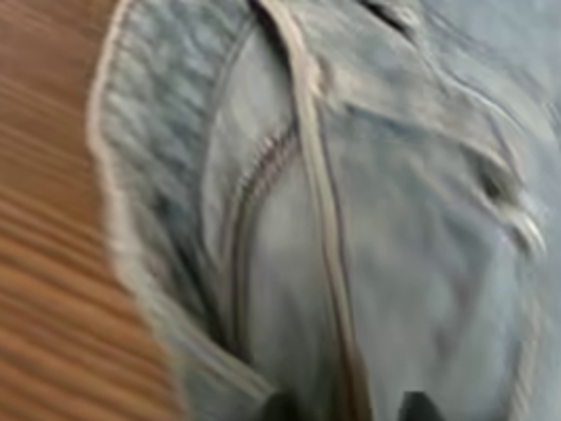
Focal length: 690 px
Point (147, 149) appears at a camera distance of 0.22 metres.
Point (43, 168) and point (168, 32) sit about 0.06 metres from each other.
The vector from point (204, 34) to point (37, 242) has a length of 0.08 metres.
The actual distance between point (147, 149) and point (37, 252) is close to 0.05 metres.
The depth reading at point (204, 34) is 0.22 metres.
